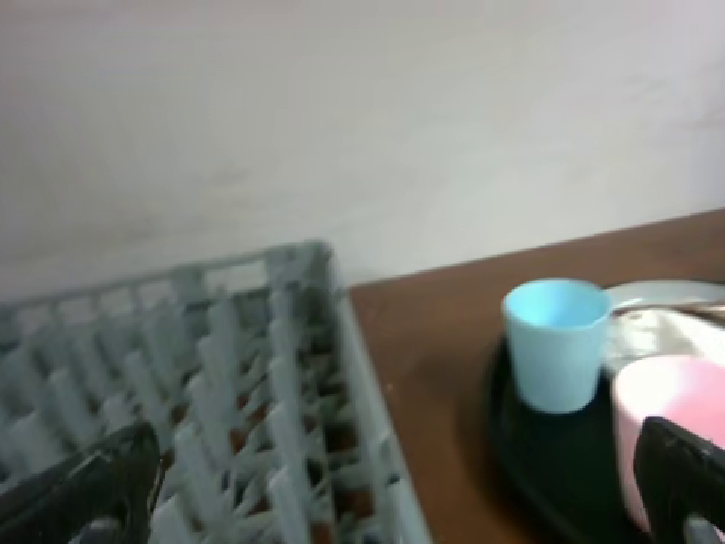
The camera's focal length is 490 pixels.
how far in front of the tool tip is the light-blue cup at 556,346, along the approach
about 21.1 cm
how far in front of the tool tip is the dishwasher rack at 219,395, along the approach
about 23.4 cm
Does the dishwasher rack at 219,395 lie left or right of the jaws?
left
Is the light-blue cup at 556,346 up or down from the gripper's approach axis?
down
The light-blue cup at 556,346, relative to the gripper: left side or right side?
right
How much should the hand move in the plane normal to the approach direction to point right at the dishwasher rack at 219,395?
14.3 cm left, 18.5 cm down
